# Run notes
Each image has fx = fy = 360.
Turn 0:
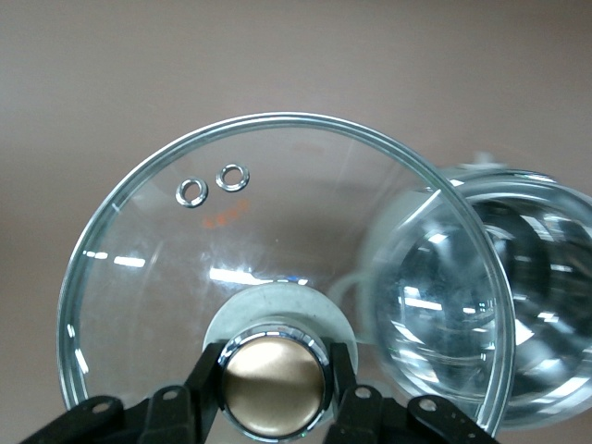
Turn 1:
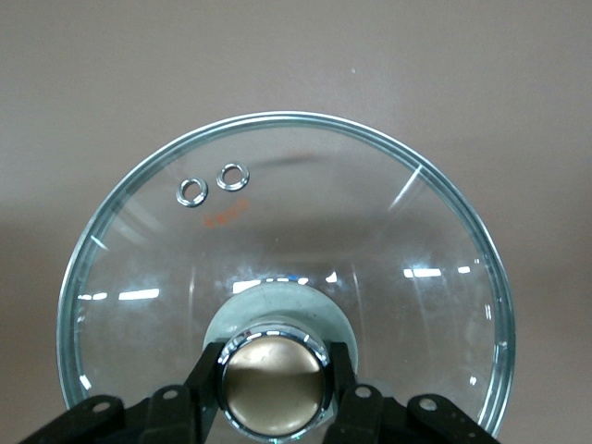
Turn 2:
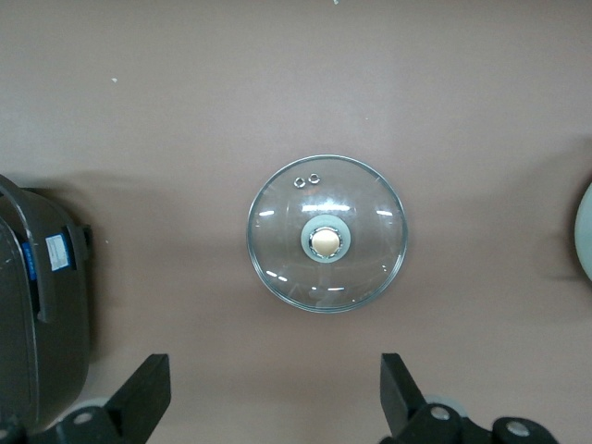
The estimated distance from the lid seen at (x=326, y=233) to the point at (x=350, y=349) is 7.8 in.
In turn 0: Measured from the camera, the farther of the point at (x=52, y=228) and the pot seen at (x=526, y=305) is the point at (x=52, y=228).
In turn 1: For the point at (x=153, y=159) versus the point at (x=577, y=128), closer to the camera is the point at (x=153, y=159).
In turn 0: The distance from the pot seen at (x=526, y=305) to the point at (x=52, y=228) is 23.8 in.
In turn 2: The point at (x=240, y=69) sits 20.2 in from the camera.
